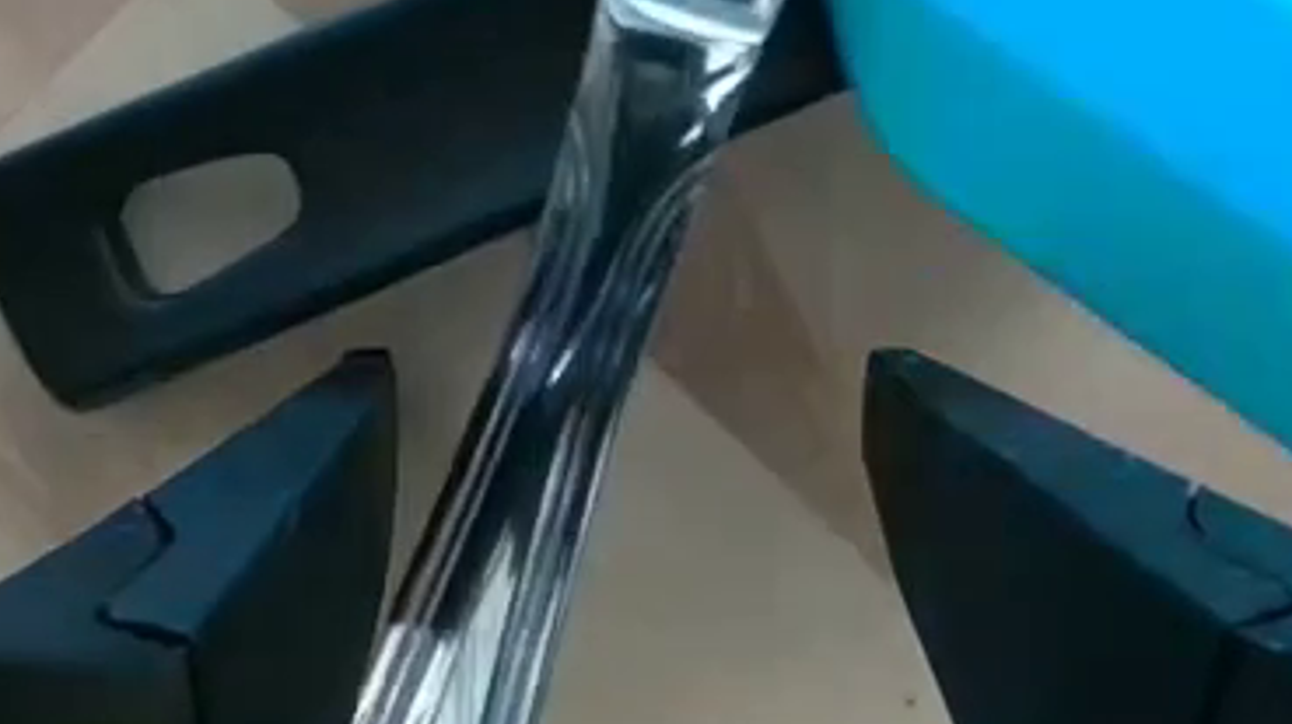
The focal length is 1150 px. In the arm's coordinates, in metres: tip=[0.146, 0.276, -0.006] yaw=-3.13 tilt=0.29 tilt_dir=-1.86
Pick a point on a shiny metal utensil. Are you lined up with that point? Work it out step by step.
Shiny metal utensil: pixel (642, 120)
Where the gripper would land: (654, 398)
Offset right in the picture ~ -0.005 m
Offset up in the picture ~ 0.027 m
Picture right, in the arm's axes = (cos(yaw), sin(yaw)) = (cos(-3.13), sin(-3.13)) = (-1.000, -0.012)
Picture up, in the arm's axes = (-sin(yaw), cos(yaw)) = (0.012, -1.000)
Move = offset right * picture right + offset up * picture up = -0.005 * (-1.000, -0.012) + 0.027 * (0.012, -1.000) = (0.005, -0.027) m
Goal = tip + move = (0.146, 0.276) + (0.005, -0.027) = (0.151, 0.249) m
Length of the move = sqrt(0.005**2 + (-0.027)**2) = 0.027 m
Lined up (within 0.02 m)? 0.027 >= 0.02, so no
